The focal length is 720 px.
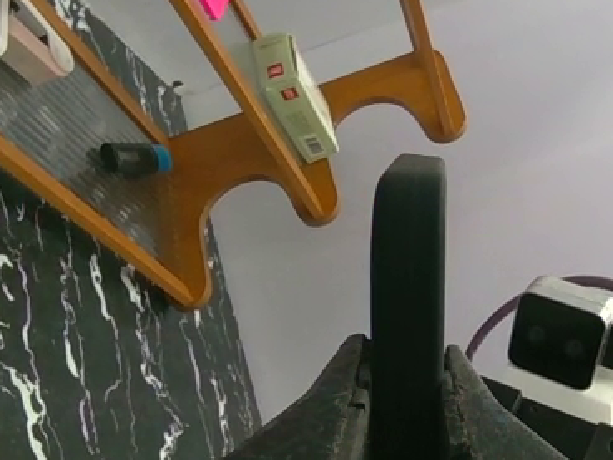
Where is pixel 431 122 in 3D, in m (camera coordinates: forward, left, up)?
(0.656, -0.116, 0.099)

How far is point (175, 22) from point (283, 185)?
26.2 cm

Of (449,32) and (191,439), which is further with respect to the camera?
(449,32)

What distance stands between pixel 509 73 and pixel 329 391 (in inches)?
32.05

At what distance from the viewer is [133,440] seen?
52.9 cm

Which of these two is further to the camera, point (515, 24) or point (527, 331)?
point (515, 24)

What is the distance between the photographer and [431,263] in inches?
4.49

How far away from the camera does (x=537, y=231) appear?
803 mm

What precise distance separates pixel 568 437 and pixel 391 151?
0.630 metres

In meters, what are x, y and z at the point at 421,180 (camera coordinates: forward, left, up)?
(0.116, -0.019, 0.008)

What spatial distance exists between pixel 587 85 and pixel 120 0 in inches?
20.57

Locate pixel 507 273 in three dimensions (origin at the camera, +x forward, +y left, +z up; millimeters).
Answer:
(803, -232, -49)

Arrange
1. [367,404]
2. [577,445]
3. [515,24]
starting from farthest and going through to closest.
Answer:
[515,24], [577,445], [367,404]

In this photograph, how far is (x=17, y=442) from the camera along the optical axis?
1.353 ft

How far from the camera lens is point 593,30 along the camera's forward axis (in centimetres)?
83.7

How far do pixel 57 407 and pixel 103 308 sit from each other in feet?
0.364

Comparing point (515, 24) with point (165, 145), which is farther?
point (515, 24)

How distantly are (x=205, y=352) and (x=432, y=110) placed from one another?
31.9 centimetres

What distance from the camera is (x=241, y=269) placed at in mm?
892

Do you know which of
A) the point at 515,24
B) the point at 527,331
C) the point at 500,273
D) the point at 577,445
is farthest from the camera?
the point at 515,24

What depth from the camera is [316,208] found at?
0.641 meters

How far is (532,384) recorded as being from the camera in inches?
12.34

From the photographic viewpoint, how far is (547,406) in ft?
0.973
